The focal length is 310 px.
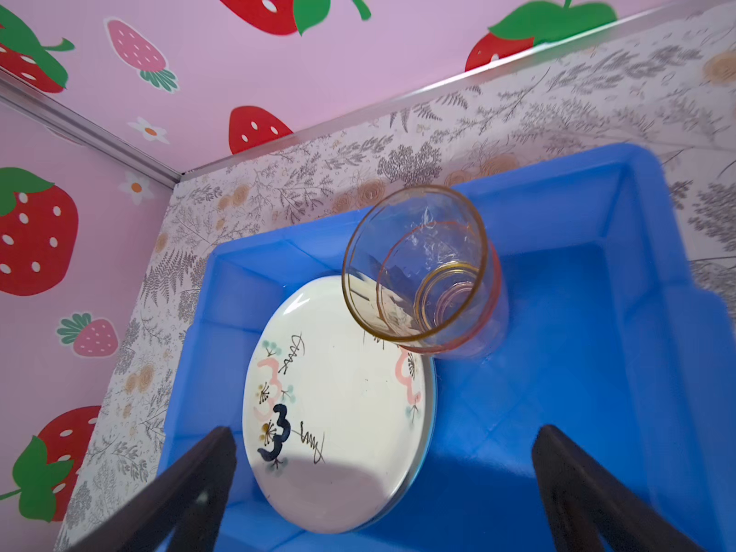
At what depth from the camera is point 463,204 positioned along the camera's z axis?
15.4cm

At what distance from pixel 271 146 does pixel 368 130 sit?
20.5cm

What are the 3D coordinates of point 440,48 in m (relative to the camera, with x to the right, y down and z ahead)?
(0.085, -0.246, 0.349)

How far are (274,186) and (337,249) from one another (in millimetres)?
248

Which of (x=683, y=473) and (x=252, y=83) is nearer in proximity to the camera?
(x=683, y=473)

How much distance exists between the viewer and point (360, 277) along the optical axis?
0.611 feet

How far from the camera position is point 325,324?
12.30 inches

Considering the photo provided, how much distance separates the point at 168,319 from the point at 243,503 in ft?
1.062

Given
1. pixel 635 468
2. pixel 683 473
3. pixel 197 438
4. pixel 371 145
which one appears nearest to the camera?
pixel 683 473

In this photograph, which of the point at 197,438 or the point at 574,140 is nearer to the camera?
the point at 574,140

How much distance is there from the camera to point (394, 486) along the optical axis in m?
0.222

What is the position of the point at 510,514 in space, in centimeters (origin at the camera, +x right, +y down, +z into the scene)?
(9.8, 15.3, 21.0)

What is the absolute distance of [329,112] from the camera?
46.6cm

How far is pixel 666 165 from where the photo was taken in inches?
8.75

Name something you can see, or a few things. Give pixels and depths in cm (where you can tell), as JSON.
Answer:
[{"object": "blue bin", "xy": [641, 162], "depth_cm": 14.8}, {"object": "nested tumblers", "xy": [420, 272]}]

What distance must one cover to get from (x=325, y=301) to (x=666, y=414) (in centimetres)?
25.7

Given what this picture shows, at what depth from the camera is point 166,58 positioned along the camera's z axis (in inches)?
17.06

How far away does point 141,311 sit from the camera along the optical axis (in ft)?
1.899
